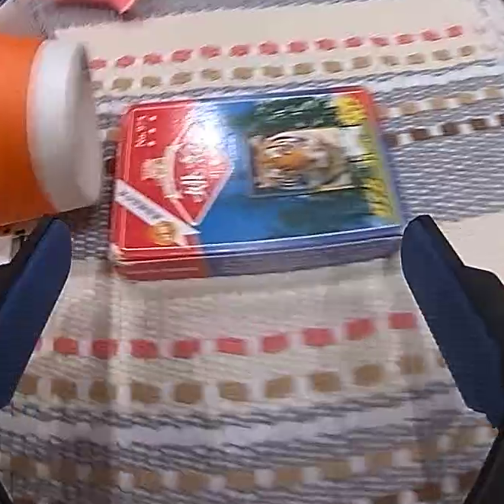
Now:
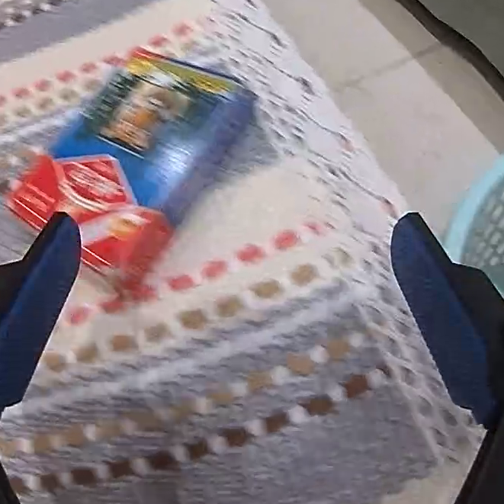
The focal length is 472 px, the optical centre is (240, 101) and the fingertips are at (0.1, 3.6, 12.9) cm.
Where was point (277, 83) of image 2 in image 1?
out of view
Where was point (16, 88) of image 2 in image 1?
[259, 41]
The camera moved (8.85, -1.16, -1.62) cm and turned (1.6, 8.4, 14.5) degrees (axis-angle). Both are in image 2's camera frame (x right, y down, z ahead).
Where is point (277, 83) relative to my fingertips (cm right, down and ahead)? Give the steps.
Match in image 1: out of view, so can't triangulate
Depth by eye ≈ 20.3 cm
Right of the camera = (x - centre x) * depth / focal length = (277 - 240) * 20.3 / 472 = 1.6 cm
Down from the camera = (y - centre y) * depth / focal length = (83 - 101) * 20.3 / 472 = -0.8 cm
Offset = (right, down, depth) - fingertips = (1.6, -0.8, 20.3) - (0.1, 3.6, 12.9) = (1.5, -4.4, 7.4) cm
Between the fingers? no
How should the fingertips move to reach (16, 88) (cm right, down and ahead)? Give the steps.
Match in image 1: (259, 41)
Lens distortion: too large to triangulate
Depth by eye ≈ 22.3 cm
Right of the camera ≈ -11.6 cm
Down from the camera ≈ -0.7 cm
Offset = (right, down, depth) - fingertips = (-11.6, -0.7, 22.3) - (0.1, 3.6, 12.9) = (-11.7, -4.3, 9.4) cm
Between the fingers? no
